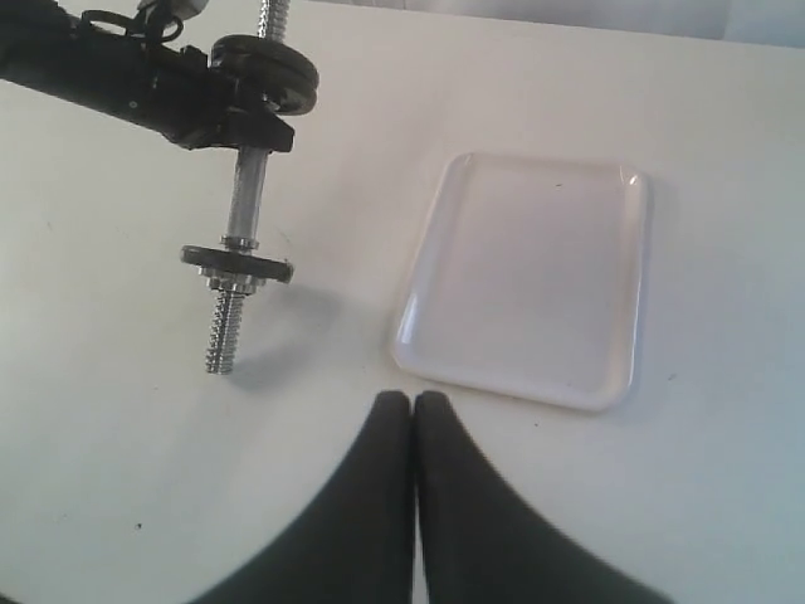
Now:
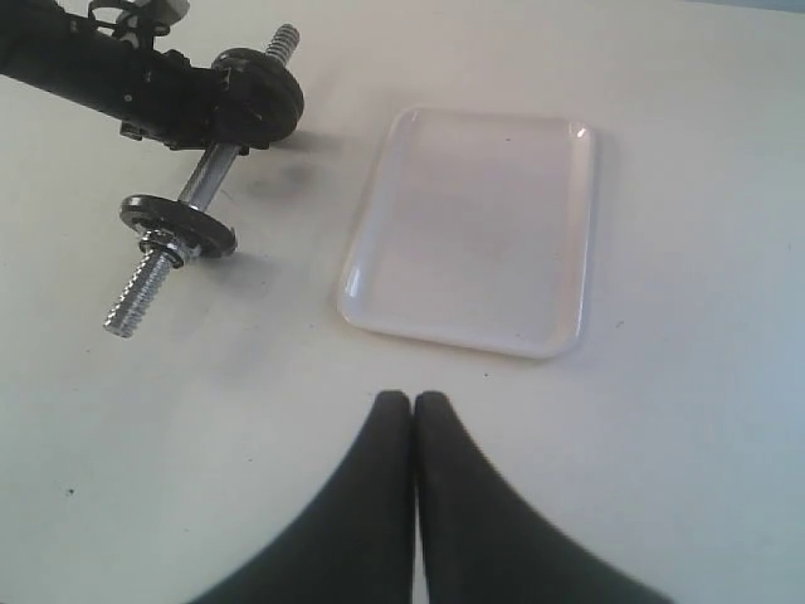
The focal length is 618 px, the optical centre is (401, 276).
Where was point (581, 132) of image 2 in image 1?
[633, 179]
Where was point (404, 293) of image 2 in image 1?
[455, 339]
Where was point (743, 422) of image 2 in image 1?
[800, 482]
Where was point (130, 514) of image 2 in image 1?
[193, 550]
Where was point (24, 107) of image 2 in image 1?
[98, 150]
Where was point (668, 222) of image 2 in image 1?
[722, 272]
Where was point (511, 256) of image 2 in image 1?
[562, 304]
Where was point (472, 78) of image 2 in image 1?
[523, 123]
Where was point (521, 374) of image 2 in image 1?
[572, 425]
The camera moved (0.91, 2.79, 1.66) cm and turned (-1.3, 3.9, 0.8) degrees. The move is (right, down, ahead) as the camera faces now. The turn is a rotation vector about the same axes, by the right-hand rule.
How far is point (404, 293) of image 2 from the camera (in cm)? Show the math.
Match in image 1: (455, 339)
Lens distortion: small
Without the rotation = (455, 339) rotated by (1.3, -3.9, -0.8) degrees = (414, 324)
Parallax in y = 324 - 293 = 31 px
Pixels from centre = 324 - 276 = 48 px
Depth = (focal length · move down - pixels from centre · move ahead) / parallax = (618 · 2.79 - 48 · 1.66) / 31 = (1724.22 - 79.68) / 31 = 1644.54 / 31 = 53.0 cm
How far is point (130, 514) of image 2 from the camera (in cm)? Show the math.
Match in image 1: (193, 550)
Lens distortion: small
Without the rotation = (193, 550) rotated by (1.3, -3.9, -0.8) degrees = (151, 543)
Parallax in y = 543 - 514 = 29 px
Pixels from centre = 543 - 276 = 267 px
Depth = (focal length · move down - pixels from centre · move ahead) / parallax = (618 · 2.79 - 267 · 1.66) / 29 = (1724.22 - 443.22) / 29 = 1281 / 29 = 44.2 cm
